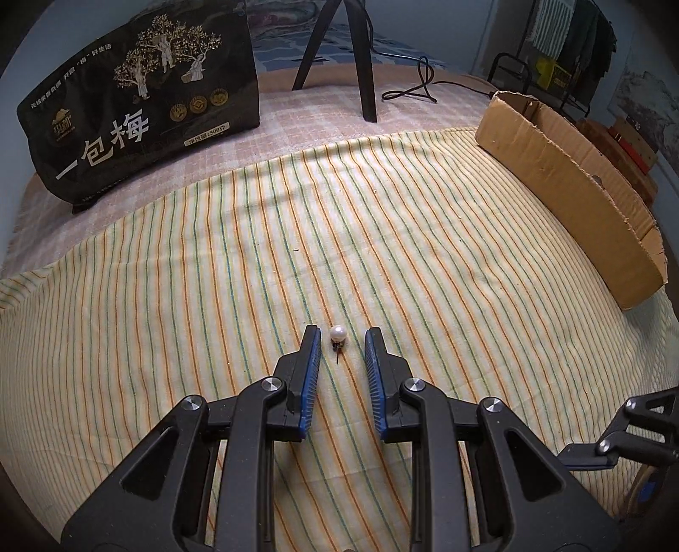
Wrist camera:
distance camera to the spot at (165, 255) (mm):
138
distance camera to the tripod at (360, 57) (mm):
209
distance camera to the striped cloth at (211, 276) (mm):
136
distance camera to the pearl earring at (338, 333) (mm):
124
